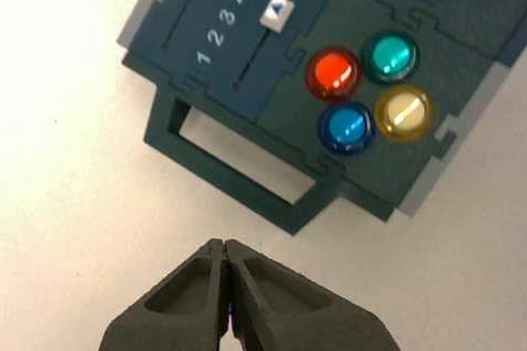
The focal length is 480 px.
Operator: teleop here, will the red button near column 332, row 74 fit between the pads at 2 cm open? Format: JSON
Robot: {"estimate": false}
